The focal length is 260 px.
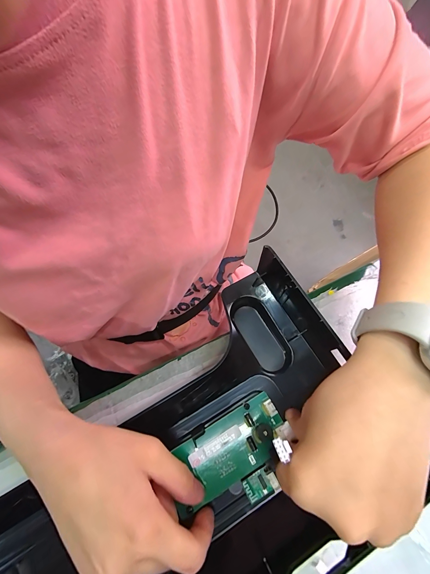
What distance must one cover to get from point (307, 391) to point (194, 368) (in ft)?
0.354

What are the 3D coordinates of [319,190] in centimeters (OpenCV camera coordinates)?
(53.2, -49.2, 131.2)

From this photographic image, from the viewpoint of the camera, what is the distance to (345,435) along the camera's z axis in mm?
139

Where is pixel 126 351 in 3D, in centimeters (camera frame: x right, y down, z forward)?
(-12.5, 9.0, 36.4)

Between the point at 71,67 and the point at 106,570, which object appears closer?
the point at 71,67

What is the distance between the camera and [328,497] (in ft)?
0.428

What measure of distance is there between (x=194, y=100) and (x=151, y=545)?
26.4 cm

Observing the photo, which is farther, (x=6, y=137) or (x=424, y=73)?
(x=424, y=73)

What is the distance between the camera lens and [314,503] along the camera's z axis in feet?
0.433

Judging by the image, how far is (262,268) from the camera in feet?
0.813

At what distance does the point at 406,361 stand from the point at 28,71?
0.238 meters

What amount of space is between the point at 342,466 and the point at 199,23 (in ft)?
0.789

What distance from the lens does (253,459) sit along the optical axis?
0.215 meters

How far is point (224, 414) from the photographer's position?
23.2cm

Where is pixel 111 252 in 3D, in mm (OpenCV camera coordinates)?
(-78, -26, 194)

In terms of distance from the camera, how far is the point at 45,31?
0.358 ft

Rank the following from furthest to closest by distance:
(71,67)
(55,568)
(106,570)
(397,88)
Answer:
1. (55,568)
2. (397,88)
3. (106,570)
4. (71,67)

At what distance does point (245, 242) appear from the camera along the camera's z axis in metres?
0.304

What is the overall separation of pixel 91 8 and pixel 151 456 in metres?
0.254

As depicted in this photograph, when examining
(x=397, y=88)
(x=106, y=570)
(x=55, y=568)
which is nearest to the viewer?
(x=106, y=570)

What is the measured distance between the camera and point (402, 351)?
145mm

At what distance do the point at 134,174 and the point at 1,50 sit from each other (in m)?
0.072

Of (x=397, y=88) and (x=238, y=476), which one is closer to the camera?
(x=397, y=88)
